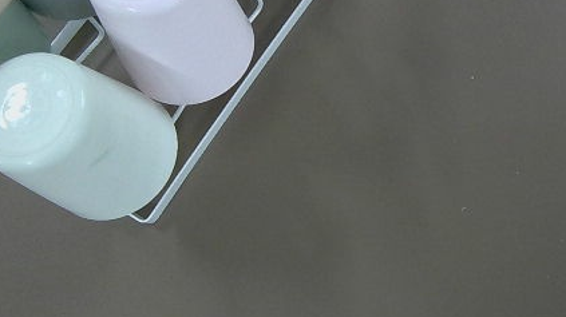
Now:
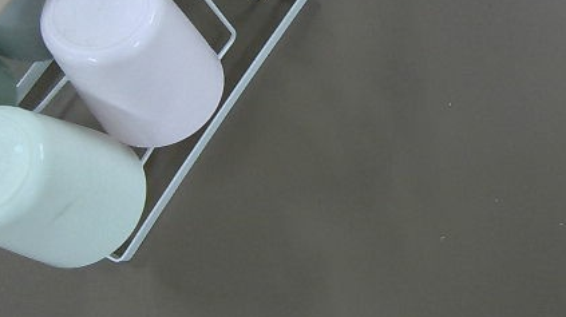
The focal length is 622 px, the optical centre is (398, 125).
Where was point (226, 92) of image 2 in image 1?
[254, 59]
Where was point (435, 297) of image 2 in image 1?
[455, 267]
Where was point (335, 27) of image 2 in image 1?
[360, 0]
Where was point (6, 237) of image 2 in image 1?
[44, 181]
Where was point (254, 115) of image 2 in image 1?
[279, 84]
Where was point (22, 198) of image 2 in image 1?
[62, 141]
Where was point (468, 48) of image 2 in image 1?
[492, 23]
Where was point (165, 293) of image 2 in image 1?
[188, 256]
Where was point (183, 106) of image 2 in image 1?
[216, 64]
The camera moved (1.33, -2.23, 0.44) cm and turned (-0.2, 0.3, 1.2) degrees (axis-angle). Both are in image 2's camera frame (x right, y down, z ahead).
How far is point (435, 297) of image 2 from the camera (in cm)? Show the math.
Same point in image 1: (455, 267)
Lens distortion: small
Corrected for the turn = (455, 267) rotated by (0.2, -0.3, -1.2) degrees = (455, 263)
Shift in y = 263 - 297 = -34 px
Pixels from centre = 263 - 125 = 138 px
Depth = (focal length * move down - pixels from centre * move ahead) / shift = (622 * (-2.23) - 138 * 0.44) / (-34) = (-1387.06 - 60.72) / (-34) = -1447.78 / (-34) = 42.6 cm
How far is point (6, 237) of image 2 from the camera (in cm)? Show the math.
Same point in image 1: (44, 181)
Lens distortion: small
Corrected for the turn = (44, 181) rotated by (0.2, -0.3, -1.2) degrees = (41, 186)
Shift in y = 186 - 237 = -51 px
Pixels from centre = 186 - 125 = 61 px
Depth = (focal length * move down - pixels from centre * move ahead) / shift = (622 * (-2.23) - 61 * 0.44) / (-51) = (-1387.06 - 26.84) / (-51) = -1413.9 / (-51) = 27.7 cm
